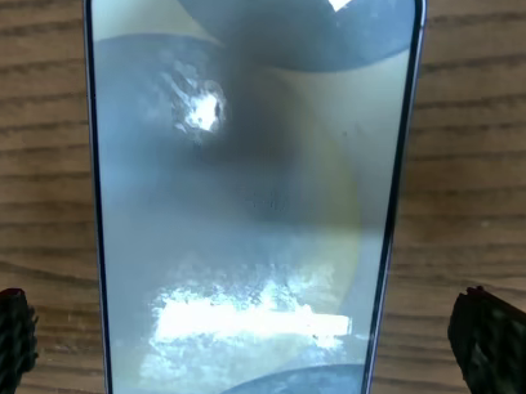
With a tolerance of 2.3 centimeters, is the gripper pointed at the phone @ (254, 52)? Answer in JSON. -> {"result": false}
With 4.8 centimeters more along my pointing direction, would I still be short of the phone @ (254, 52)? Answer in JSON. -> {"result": false}
